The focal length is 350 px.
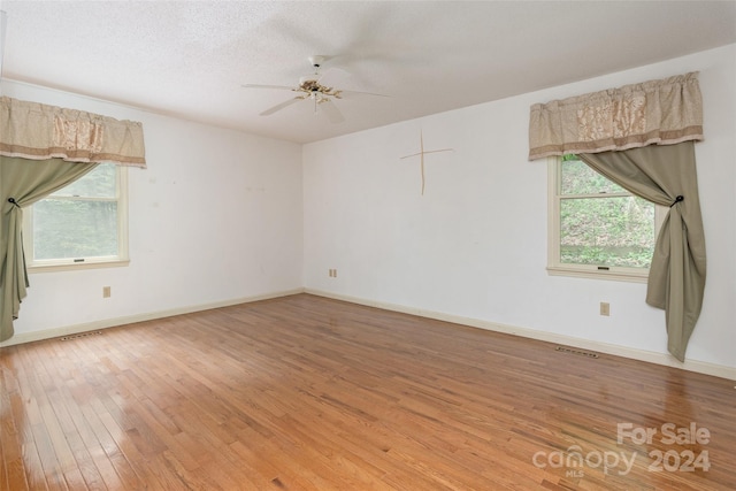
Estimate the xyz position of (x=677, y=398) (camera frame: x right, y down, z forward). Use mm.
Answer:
(2208, 1090, 2498)

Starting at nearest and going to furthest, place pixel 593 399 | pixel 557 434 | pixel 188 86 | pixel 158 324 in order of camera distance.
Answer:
1. pixel 557 434
2. pixel 593 399
3. pixel 188 86
4. pixel 158 324

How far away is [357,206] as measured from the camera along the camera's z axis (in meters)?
5.59

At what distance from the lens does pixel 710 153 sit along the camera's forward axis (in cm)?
289

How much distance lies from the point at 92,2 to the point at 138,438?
8.81 ft

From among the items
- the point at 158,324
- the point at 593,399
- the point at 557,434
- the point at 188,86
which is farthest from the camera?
the point at 158,324

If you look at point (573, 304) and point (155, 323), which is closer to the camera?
point (573, 304)

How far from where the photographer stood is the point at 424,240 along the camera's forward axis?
475 centimetres

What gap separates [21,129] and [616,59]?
18.6ft

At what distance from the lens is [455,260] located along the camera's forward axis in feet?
14.6

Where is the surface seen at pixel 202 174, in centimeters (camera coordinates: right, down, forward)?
(-238, -103, 506)

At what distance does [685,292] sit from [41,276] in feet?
20.4

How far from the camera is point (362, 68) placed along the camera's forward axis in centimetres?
317

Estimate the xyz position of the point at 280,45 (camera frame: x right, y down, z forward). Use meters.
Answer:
(-0.69, -1.57, 2.75)

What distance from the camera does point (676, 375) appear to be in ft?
9.48

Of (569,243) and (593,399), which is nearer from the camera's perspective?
(593,399)

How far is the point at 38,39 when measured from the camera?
8.73 feet

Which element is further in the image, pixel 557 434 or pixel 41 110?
pixel 41 110

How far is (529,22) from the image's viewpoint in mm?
2471

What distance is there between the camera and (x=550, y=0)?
7.33 ft

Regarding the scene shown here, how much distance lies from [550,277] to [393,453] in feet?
8.81

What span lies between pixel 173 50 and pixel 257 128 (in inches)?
94.7

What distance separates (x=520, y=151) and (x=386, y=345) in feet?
8.45
